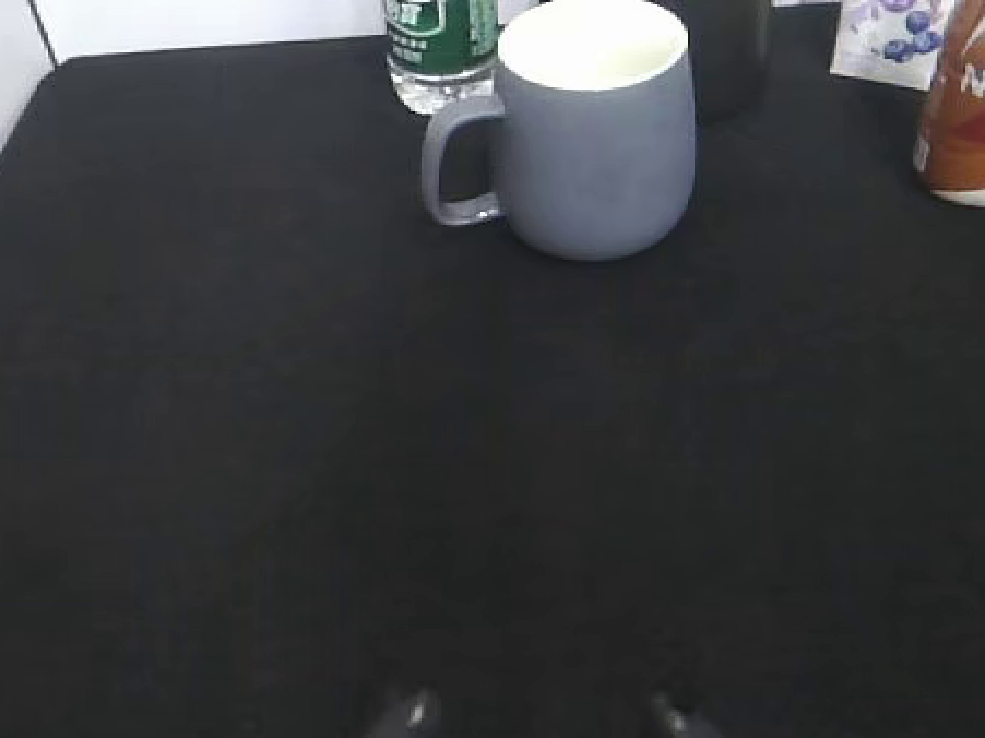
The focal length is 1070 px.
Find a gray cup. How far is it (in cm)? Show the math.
Position in the image: (590, 108)
Edges: (429, 129), (693, 129)
Size in the image = 693 − 429 = 264 px
Real size ≈ 11.0 cm
Distance = focal length × real size / size in the image = 1070 × 11.0 / 264 = 44.6 cm
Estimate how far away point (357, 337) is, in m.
0.44
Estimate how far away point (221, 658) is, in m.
0.34
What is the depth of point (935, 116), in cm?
47.4
